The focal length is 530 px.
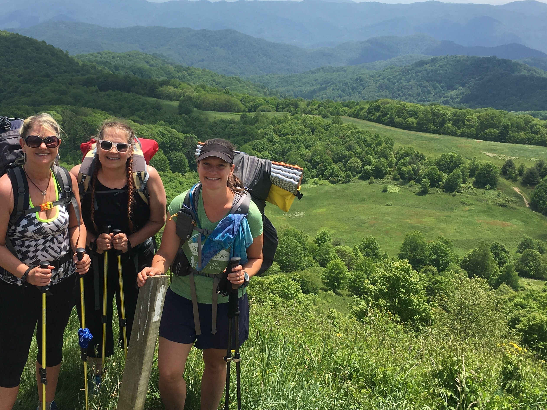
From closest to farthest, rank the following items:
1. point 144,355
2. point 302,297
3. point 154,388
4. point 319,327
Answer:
point 144,355, point 154,388, point 319,327, point 302,297

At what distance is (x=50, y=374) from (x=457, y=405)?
2778mm

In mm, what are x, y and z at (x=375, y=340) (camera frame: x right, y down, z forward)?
(1045, 1406, 5736)

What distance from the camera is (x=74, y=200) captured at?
3340mm

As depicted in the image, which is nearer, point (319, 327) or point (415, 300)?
point (319, 327)

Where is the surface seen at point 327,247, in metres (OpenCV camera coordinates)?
(7.75, 6.30, 80.29)

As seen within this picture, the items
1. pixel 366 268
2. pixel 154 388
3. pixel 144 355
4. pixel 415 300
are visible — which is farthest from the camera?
pixel 366 268

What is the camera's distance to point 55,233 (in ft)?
10.4

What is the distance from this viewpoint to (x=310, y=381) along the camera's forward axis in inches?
160

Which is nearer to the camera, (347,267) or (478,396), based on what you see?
(478,396)

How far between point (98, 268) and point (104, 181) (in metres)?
0.67

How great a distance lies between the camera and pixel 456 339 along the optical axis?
8490mm

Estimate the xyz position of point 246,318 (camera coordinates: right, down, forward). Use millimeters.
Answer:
(-191, 763, 3608)

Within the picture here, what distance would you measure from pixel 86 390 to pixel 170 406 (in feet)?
1.92

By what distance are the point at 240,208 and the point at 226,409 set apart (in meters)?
1.29

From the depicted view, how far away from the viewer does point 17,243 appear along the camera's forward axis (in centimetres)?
307

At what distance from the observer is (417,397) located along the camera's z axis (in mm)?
4001

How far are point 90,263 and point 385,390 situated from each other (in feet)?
7.81

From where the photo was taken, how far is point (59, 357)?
3.55 metres

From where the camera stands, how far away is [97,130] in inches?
149

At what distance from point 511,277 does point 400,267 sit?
4982 centimetres

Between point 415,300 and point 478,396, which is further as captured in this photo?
point 415,300

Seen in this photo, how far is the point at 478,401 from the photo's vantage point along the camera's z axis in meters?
3.72
